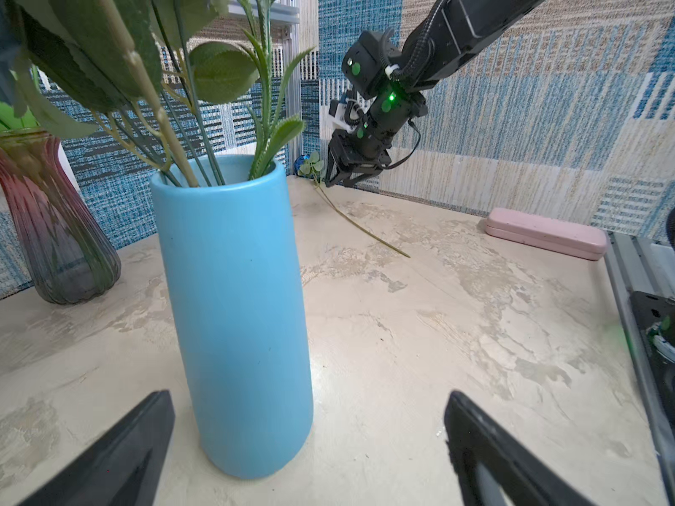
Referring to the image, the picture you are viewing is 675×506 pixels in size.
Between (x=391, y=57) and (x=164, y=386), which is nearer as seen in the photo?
(x=164, y=386)

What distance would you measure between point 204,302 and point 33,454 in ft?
0.807

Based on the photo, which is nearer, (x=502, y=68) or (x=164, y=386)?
(x=164, y=386)

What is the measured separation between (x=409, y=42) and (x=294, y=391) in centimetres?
40.0

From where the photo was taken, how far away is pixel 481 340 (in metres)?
0.355

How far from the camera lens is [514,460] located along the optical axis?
0.074 metres

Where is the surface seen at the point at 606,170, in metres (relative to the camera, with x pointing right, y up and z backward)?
(0.471, 0.137, -0.559)

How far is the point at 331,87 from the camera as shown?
0.750 metres

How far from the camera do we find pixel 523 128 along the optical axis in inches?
23.13

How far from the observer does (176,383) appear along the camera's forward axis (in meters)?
0.282

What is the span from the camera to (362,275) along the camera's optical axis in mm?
449

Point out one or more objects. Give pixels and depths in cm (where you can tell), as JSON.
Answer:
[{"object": "tinted glass vase", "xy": [57, 227]}, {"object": "blue vase", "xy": [236, 307], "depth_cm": 14.9}, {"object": "pink case", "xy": [545, 234], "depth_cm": 52.5}]

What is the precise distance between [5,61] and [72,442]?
0.941 feet

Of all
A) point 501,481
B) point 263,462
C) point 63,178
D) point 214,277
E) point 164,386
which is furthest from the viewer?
point 63,178

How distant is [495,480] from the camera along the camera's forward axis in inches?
3.27

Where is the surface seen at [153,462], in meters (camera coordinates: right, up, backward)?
(-0.054, -0.057, -0.078)

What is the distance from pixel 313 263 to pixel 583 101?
0.532 m

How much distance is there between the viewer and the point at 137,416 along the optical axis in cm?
7.3
